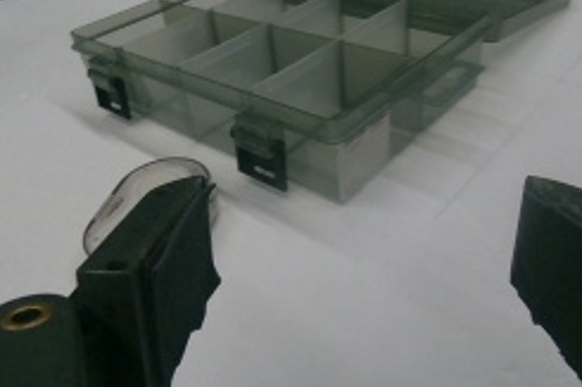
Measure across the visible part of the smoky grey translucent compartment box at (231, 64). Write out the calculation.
True size: about 21.4 cm
Edges: (75, 45), (464, 94)
Size in the image = sqrt((464 - 75)^2 + (94 - 45)^2) = 392 px
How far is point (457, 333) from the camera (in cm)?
16.6
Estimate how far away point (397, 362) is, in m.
0.160
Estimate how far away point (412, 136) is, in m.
0.244
